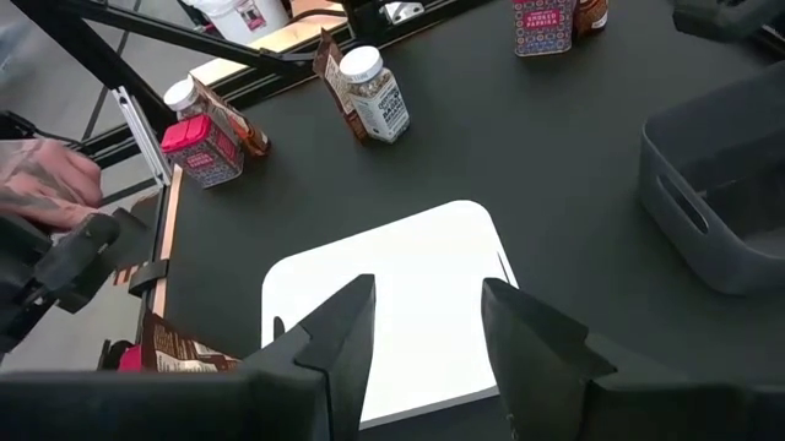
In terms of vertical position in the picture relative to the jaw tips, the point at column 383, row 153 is further up.
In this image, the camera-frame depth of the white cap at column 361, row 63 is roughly 416 mm.
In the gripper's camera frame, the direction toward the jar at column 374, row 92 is up.
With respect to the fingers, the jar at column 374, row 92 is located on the left.
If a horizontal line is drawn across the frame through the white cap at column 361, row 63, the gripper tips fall below it.
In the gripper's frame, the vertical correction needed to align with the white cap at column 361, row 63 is 66 mm up.
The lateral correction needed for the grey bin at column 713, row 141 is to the right.
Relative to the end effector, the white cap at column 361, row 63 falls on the left.
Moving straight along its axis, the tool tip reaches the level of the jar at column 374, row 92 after 353 mm.
